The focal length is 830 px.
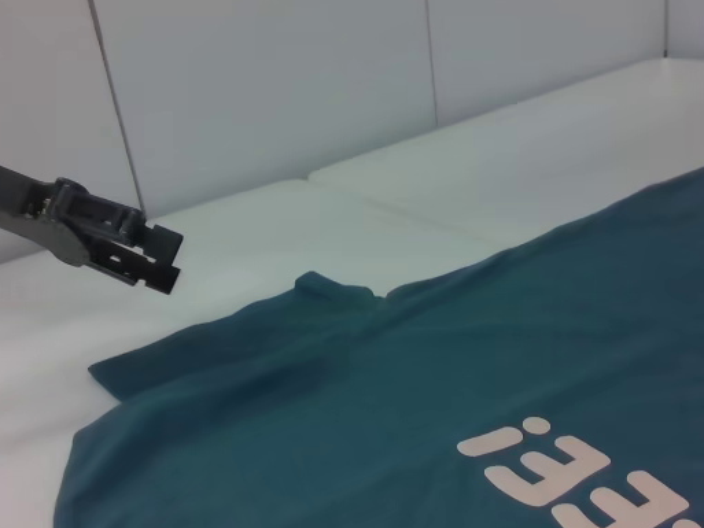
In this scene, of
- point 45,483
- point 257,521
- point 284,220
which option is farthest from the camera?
point 284,220

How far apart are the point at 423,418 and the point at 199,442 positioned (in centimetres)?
12.5

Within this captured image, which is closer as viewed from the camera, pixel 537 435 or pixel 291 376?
pixel 537 435

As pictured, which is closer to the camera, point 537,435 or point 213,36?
point 537,435

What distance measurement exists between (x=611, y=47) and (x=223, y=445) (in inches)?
35.08

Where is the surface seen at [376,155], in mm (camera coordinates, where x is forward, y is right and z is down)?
(967, 29, -126)

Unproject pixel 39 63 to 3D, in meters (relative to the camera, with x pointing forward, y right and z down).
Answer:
(0.807, -0.305, -0.195)

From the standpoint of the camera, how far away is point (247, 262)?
718mm

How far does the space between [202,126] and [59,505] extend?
1.790ft

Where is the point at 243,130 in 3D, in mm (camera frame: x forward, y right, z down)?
(924, -121, -149)

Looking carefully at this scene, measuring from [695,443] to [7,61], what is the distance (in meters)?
0.687

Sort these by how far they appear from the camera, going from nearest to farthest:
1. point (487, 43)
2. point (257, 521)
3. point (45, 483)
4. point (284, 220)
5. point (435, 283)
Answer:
1. point (257, 521)
2. point (45, 483)
3. point (435, 283)
4. point (284, 220)
5. point (487, 43)

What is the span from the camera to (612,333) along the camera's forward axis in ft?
1.676

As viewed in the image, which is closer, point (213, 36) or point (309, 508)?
point (309, 508)

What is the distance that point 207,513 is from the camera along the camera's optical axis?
406mm

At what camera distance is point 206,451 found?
0.453 meters

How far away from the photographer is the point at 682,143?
0.829 m

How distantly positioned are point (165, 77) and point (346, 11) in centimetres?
22.0

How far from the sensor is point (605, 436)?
41.9cm

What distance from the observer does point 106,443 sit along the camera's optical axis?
0.466m

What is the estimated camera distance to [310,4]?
913 mm

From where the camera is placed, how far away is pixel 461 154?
3.013 feet

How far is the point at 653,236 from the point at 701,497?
0.297 m
